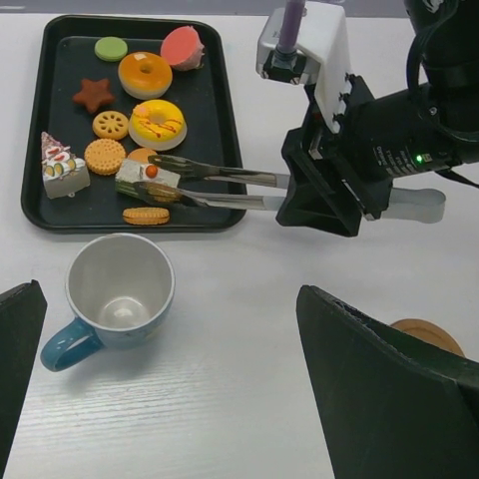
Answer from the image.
In the camera's view, which direction should the gripper travel to get farther from the blue cup, right or left?
(A) right
(B) left
=> A
Does dragging the blue cup rightward take it away from the middle of the image?
(A) yes
(B) no
=> B
